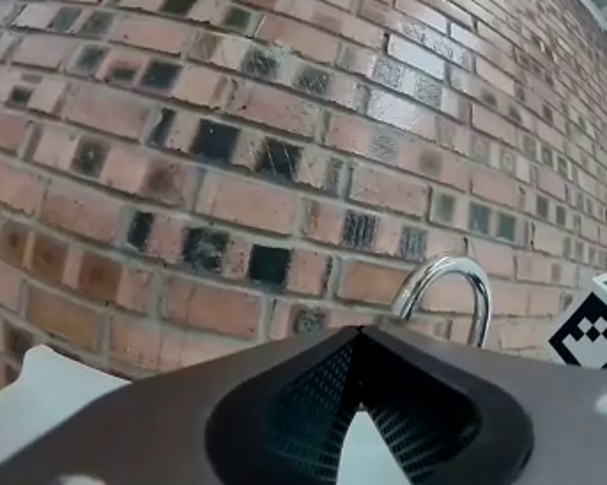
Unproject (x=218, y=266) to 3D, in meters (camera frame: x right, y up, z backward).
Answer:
(-0.094, -0.027, -0.300)

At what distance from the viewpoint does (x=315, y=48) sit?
317 mm

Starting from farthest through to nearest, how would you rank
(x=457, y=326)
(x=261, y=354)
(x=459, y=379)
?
(x=457, y=326) → (x=261, y=354) → (x=459, y=379)

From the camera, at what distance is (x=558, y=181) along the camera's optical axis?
40.2cm

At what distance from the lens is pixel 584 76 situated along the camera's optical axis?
461mm

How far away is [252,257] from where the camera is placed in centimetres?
30.6

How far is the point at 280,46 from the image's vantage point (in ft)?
1.013

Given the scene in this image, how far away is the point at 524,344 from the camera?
1.240 feet

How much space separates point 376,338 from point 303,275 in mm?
220

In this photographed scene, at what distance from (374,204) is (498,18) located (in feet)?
1.955

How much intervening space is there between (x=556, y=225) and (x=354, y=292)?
18.19 inches

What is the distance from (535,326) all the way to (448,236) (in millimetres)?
282

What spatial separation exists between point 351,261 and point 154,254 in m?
0.226

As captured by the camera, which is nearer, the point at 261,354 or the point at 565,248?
the point at 261,354

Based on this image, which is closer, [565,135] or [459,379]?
[459,379]

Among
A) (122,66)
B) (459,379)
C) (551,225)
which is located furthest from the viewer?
(551,225)

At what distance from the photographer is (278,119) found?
0.310m

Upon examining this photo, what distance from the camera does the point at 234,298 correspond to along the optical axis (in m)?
0.303

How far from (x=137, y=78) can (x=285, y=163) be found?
0.731ft

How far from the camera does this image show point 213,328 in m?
0.298

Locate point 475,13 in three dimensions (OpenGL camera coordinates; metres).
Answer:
(0.358, 0.497, -0.372)

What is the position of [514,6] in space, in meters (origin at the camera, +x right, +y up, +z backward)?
(0.546, 0.631, -0.404)

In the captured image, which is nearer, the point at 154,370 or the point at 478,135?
the point at 154,370
